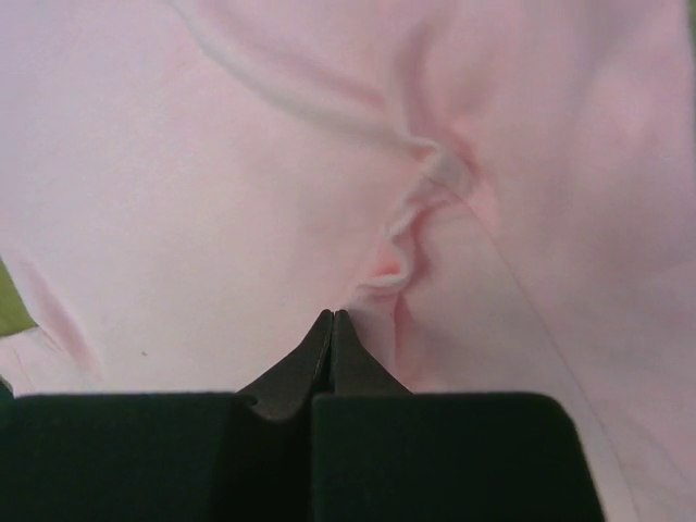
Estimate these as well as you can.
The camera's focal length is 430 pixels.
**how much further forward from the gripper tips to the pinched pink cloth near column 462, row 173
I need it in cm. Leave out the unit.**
3

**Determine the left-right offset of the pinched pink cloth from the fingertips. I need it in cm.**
right 4

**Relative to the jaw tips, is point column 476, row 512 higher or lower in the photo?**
lower

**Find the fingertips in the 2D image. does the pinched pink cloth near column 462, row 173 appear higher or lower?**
higher

